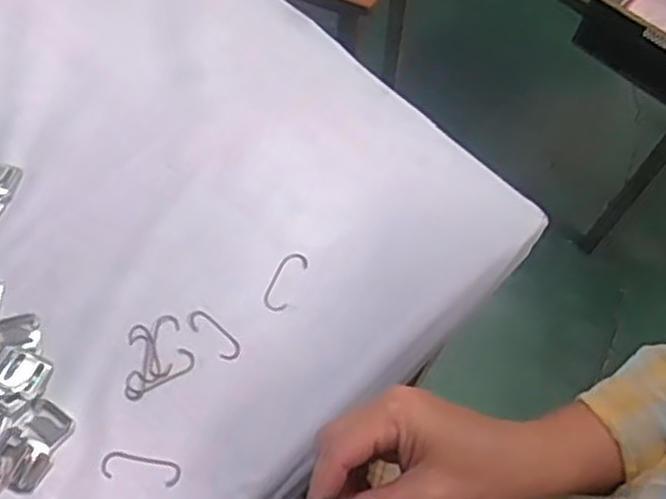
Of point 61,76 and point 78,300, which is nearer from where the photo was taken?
point 78,300

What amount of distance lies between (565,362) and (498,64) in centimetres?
64.0

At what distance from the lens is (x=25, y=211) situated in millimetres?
523

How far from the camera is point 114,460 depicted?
44.7 cm

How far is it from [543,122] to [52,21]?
1228 mm

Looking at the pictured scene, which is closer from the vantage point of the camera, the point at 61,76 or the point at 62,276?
the point at 62,276

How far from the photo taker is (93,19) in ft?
1.986

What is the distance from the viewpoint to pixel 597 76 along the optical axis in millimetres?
1514

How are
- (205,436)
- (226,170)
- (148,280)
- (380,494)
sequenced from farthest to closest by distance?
(226,170) > (148,280) > (205,436) > (380,494)

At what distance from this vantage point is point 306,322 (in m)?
0.504

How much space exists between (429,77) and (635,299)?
636 mm

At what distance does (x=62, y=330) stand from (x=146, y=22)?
0.276 meters

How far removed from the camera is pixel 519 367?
1.330m

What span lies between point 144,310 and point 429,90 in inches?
49.59

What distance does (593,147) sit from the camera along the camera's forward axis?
5.299 ft

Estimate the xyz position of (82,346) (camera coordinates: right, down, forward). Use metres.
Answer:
(-0.167, 0.065, 0.482)

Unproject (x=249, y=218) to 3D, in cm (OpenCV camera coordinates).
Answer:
(-6.2, -2.3, 54.0)

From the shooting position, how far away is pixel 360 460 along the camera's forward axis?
1.189ft

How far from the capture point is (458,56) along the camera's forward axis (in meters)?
1.564

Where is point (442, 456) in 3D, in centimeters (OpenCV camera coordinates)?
(5.2, 9.9, 35.5)

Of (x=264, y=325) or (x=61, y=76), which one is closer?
(x=264, y=325)

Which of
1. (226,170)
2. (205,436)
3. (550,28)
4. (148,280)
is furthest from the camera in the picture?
(550,28)

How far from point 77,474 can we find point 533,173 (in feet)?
4.669
